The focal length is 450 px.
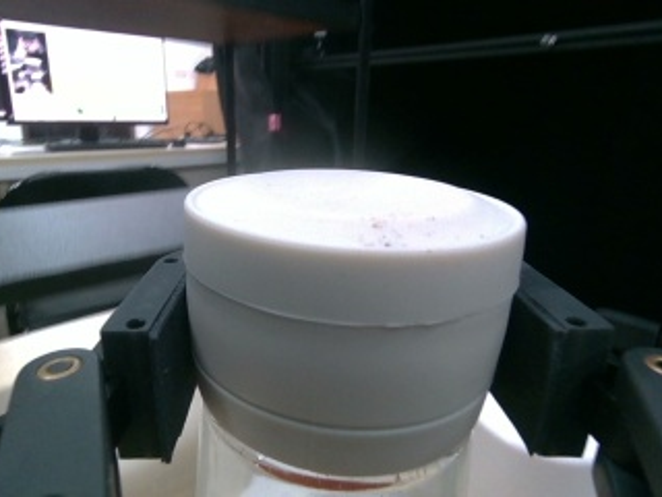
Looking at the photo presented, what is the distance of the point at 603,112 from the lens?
3.241 ft

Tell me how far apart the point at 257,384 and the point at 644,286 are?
1172mm

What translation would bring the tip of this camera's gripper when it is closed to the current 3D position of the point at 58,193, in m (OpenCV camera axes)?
(-0.541, -0.117, 0.735)

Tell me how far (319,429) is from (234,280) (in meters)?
0.03

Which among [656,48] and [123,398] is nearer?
[123,398]

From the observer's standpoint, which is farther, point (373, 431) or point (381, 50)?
point (381, 50)

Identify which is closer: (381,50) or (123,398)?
(123,398)

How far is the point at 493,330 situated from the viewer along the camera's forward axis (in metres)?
0.07

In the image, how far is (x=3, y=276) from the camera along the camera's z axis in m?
0.24

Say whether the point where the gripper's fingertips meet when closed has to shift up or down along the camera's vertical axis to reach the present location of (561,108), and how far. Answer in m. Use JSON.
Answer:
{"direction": "up", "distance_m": 0.319}

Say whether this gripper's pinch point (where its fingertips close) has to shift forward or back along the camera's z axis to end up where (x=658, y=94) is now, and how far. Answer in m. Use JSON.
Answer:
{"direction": "forward", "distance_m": 0.798}

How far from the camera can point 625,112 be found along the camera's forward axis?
0.96 m

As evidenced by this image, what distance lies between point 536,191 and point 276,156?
854 millimetres

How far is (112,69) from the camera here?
5.498 feet

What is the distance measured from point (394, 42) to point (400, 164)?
0.36 m

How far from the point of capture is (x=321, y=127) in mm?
1667

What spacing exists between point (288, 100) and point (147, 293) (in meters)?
1.60

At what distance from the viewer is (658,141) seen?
3.074 feet

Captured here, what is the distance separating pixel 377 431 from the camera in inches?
2.60

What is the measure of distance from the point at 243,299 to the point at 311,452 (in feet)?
0.08

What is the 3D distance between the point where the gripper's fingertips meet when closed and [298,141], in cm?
160.1

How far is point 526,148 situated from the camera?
1.14 m

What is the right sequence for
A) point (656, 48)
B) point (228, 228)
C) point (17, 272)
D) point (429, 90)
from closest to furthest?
point (228, 228) → point (17, 272) → point (656, 48) → point (429, 90)

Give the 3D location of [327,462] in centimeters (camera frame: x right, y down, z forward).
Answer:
(-0.1, 3.2, 6.8)

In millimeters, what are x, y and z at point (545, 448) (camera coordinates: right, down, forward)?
(36, 34, 79)

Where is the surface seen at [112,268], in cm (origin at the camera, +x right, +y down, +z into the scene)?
(-13.6, 1.2, 27.0)

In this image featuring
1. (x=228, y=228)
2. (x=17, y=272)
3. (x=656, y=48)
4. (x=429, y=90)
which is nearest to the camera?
(x=228, y=228)
